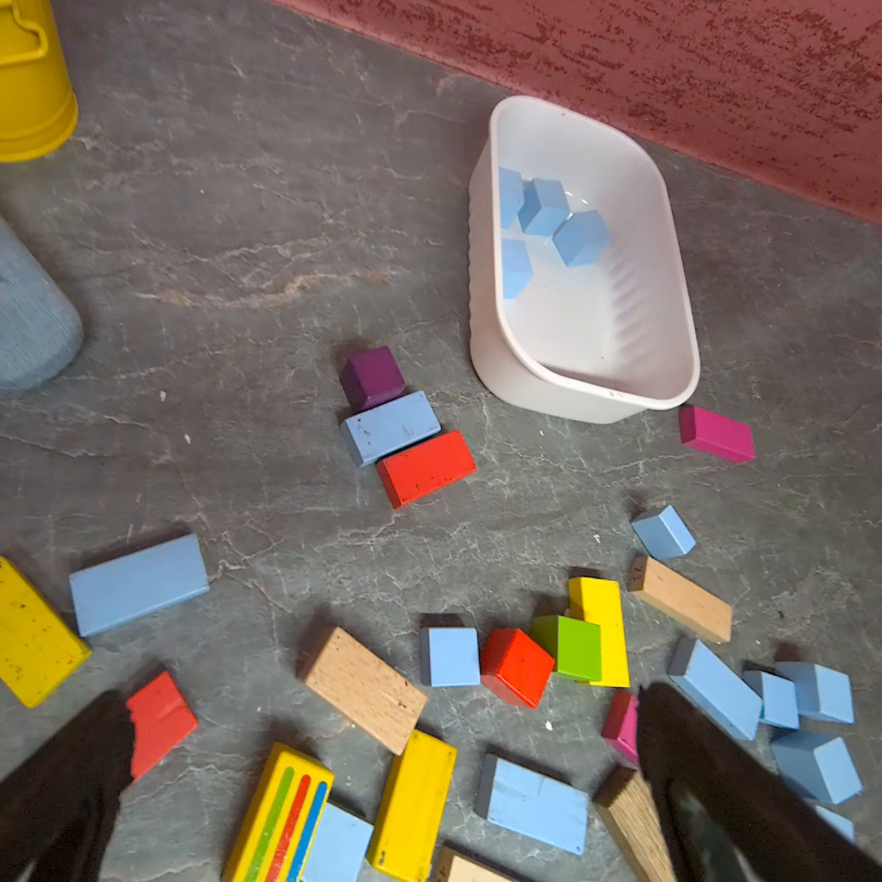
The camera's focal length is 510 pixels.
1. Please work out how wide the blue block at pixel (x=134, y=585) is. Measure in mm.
Just about 29 mm.
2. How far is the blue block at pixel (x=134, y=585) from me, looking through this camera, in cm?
Around 25.5 cm.
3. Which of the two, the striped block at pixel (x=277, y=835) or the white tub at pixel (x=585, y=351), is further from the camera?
The white tub, it's more distant.
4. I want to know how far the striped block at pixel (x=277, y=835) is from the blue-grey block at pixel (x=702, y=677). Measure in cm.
I get 28.2 cm.
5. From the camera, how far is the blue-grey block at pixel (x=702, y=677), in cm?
Roughly 34.0 cm.
